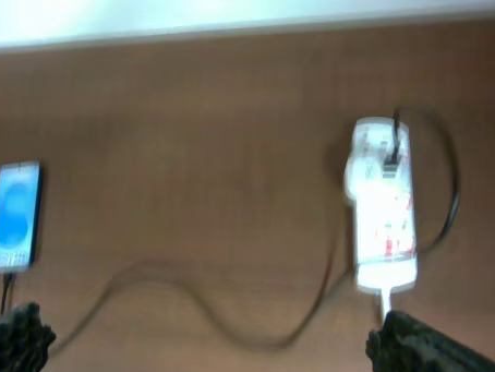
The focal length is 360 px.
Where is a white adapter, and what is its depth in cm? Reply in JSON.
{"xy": [377, 181], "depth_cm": 40.5}
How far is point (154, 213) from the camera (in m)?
0.51
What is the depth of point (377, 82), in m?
0.51
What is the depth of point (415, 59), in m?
0.51
